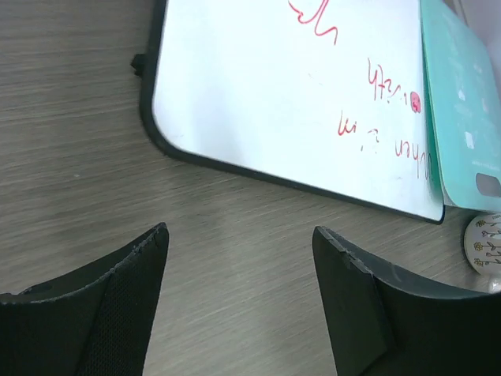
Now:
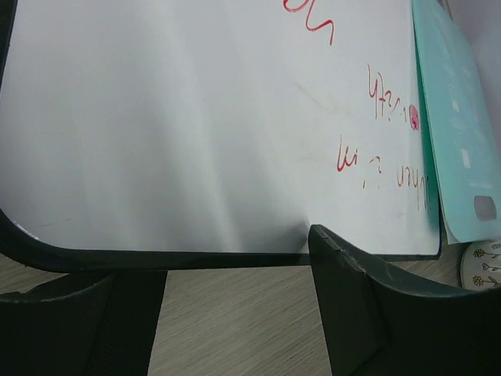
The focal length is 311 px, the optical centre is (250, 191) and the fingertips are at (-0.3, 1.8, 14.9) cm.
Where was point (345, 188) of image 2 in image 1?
[345, 149]
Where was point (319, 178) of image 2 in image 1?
[321, 137]
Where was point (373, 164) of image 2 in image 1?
[371, 134]
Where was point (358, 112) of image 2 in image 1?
[358, 94]
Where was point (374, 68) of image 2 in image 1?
[374, 61]
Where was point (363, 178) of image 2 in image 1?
[361, 143]
